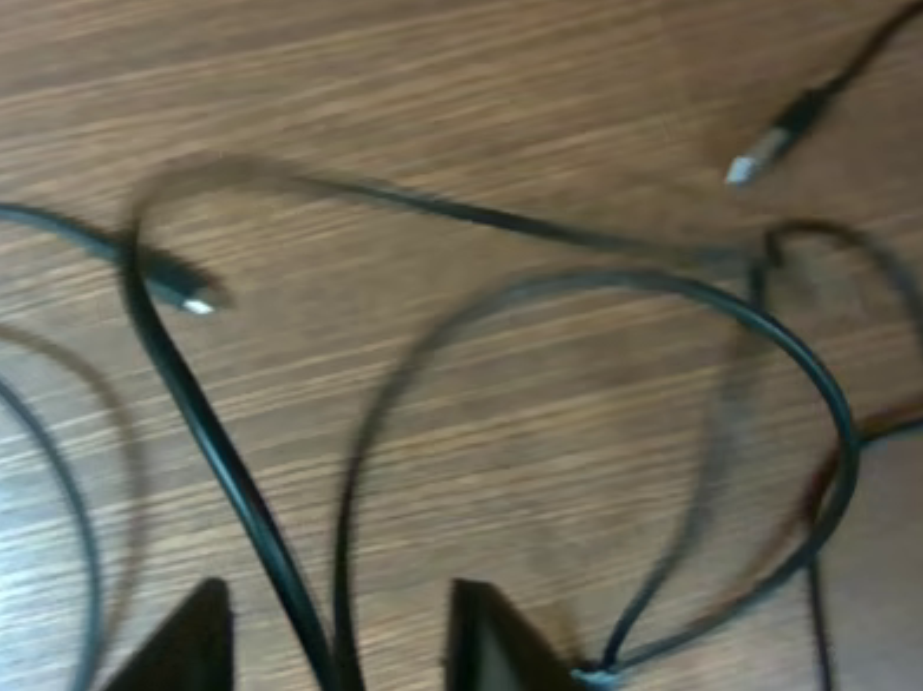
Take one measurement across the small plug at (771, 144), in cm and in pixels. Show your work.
Real size: about 3.8 cm
Edge pixels: (731, 185), (826, 90)
Size in the image = sqrt((826 - 731)^2 + (185 - 90)^2) = 134 px
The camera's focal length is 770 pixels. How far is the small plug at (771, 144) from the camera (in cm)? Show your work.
Depth = focal length * real size / size in the image = 770 * 3.8 / 134 = 21.8 cm
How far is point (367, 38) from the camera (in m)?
0.232
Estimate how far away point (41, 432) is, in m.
0.223
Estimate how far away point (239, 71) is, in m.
0.233
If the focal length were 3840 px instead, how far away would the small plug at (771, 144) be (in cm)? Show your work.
Depth = focal length * real size / size in the image = 3840 * 3.8 / 134 = 108.9 cm
